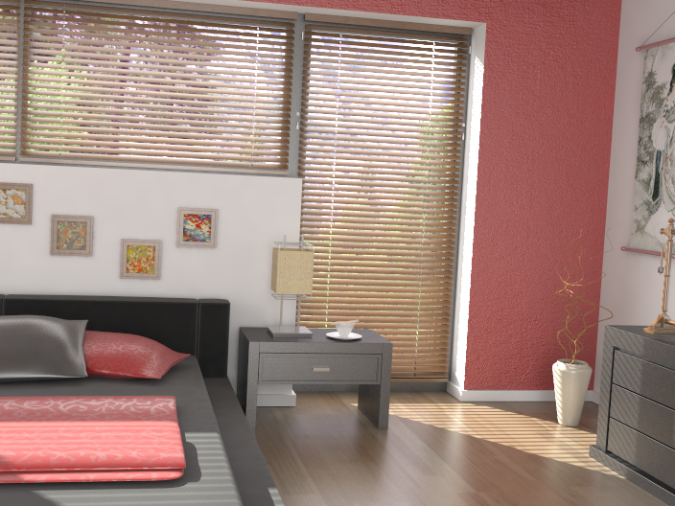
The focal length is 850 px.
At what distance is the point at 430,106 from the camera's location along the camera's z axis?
4820mm

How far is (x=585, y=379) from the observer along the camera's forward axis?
171 inches

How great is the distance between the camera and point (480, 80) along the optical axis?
4.72 metres

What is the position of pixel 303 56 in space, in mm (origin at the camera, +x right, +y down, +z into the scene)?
(-188, -1085, 4665)

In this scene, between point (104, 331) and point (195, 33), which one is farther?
point (195, 33)

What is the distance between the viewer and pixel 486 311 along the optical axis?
481 centimetres

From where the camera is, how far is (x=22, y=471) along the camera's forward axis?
233 cm

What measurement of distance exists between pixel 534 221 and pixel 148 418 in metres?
2.71

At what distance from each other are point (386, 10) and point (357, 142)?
2.43 feet

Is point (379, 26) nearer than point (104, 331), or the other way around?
point (104, 331)

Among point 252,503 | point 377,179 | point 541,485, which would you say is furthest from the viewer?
point 377,179

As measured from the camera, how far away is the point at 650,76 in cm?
452

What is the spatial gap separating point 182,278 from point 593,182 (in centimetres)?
238

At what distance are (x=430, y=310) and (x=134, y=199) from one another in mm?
1799

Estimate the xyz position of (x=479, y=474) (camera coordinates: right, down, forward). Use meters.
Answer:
(0.59, 0.92, 3.56)

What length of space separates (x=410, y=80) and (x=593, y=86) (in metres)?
1.03

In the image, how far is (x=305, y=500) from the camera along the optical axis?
3150 mm

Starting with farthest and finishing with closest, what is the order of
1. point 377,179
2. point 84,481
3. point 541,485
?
point 377,179
point 541,485
point 84,481

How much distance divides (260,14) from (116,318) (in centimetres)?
179

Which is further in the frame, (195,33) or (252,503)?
(195,33)

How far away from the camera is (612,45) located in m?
4.85

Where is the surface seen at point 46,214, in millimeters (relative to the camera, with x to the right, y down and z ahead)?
(-1432, -191, 4134)

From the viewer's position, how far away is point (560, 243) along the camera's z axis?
4.88 m
